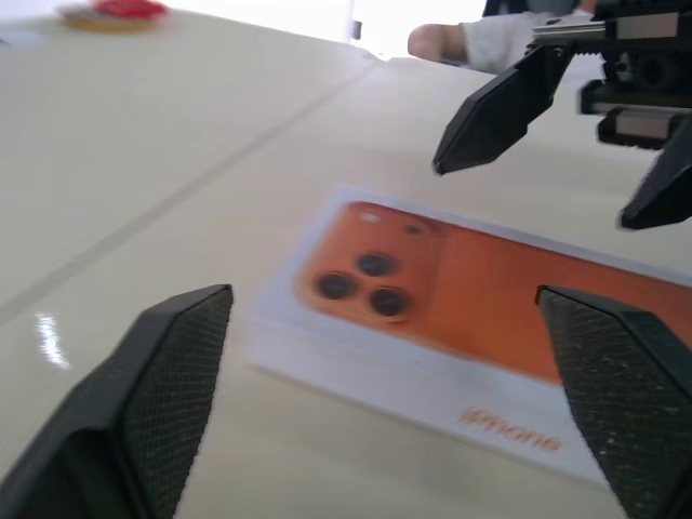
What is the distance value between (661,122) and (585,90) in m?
0.034

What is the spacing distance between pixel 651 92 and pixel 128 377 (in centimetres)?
19.3

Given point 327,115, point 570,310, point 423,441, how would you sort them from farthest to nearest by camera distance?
point 327,115
point 423,441
point 570,310

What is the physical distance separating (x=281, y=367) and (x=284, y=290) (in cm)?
2.8

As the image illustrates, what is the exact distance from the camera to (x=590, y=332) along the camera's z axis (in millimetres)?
81

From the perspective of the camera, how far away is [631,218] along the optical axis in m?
0.114

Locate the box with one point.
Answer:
(475, 314)

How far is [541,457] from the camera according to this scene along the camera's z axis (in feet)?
0.459

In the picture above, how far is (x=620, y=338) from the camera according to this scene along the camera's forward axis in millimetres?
73

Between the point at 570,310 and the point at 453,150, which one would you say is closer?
the point at 570,310

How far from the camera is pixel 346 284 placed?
0.158 metres

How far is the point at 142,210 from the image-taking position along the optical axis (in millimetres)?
242

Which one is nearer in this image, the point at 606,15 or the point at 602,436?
the point at 602,436

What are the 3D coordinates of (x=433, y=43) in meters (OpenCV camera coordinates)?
(0.204, -0.514, 1.003)

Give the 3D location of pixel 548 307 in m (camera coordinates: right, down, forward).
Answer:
(0.047, 0.011, 0.098)

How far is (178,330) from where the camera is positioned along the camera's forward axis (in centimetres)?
7.3

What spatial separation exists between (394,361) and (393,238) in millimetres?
58

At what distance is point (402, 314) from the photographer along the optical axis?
0.494 feet
